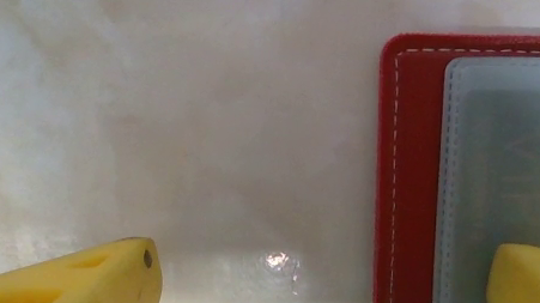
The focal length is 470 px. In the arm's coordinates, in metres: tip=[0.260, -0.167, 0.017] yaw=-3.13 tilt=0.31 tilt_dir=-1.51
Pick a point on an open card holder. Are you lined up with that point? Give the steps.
Open card holder: pixel (408, 161)
Spot straight below the gripper: (327, 244)
Error right in the picture ~ 0.016 m
Error up in the picture ~ 0.020 m
Picture right, in the arm's axes = (cos(yaw), sin(yaw)) = (cos(-3.13), sin(-3.13)) = (-1.000, -0.012)
Picture up, in the arm's axes = (-sin(yaw), cos(yaw)) = (0.012, -1.000)
Move = error right * picture right + error up * picture up = 0.016 * (-1.000, -0.012) + 0.020 * (0.012, -1.000) = (-0.016, -0.020) m
Goal = tip + move = (0.260, -0.167) + (-0.016, -0.020) = (0.244, -0.187) m
Length of the move = sqrt((-0.016)**2 + (-0.020)**2) = 0.026 m
Lined up (within 0.02 m)? 0.026 >= 0.02, so no
